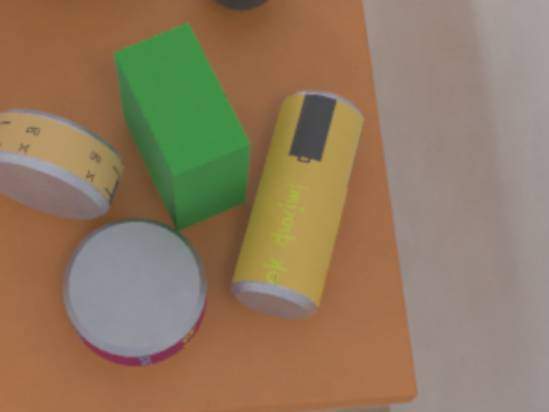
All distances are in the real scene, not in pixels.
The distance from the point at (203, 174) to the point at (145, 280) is 7.6 centimeters.
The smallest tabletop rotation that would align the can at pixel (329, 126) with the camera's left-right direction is 76°.
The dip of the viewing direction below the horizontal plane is 70°.
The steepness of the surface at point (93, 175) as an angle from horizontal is 52°.
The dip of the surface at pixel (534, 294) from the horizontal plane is 90°.
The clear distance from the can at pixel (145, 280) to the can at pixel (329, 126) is 1.4 centimeters.
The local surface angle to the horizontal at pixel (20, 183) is 90°.
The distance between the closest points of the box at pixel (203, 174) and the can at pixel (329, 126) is 0.7 centimeters.
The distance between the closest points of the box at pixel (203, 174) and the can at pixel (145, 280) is 0.7 centimeters.
